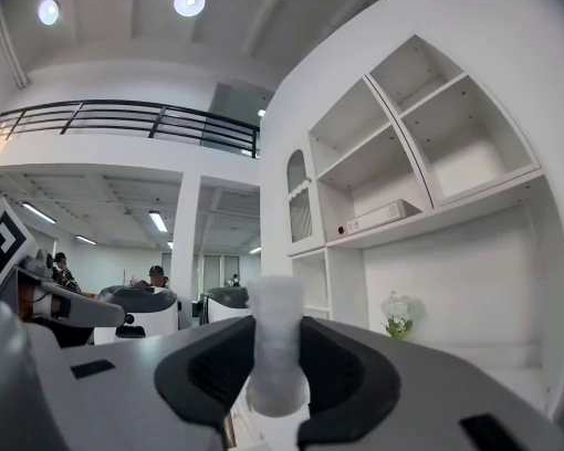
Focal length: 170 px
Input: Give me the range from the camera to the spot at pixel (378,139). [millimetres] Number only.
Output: 529
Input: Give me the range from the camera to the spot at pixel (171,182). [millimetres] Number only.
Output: 2355
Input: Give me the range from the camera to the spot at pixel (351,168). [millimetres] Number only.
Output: 703
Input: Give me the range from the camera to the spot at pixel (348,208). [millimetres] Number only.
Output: 839
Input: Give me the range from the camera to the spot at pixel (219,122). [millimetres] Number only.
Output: 2590
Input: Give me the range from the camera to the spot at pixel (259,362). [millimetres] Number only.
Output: 90
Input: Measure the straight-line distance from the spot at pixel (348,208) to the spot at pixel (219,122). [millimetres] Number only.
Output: 2832
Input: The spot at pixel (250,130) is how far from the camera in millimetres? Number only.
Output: 2829
